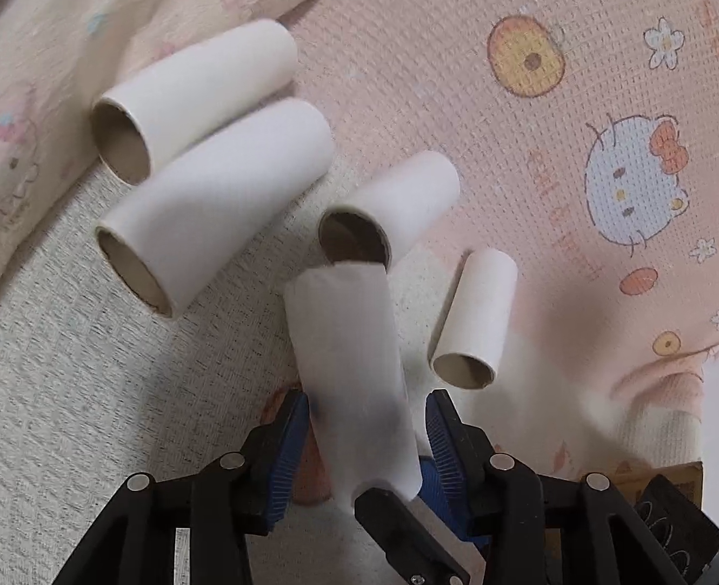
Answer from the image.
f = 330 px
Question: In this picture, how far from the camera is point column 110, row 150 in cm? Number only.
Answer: 10.0

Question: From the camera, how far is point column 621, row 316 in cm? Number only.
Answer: 39.1

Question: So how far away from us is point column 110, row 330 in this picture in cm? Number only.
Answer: 9.5

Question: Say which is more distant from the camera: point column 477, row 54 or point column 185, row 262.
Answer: point column 477, row 54

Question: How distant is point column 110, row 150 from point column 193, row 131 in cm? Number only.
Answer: 4.0

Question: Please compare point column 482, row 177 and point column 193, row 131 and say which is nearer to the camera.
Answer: point column 193, row 131

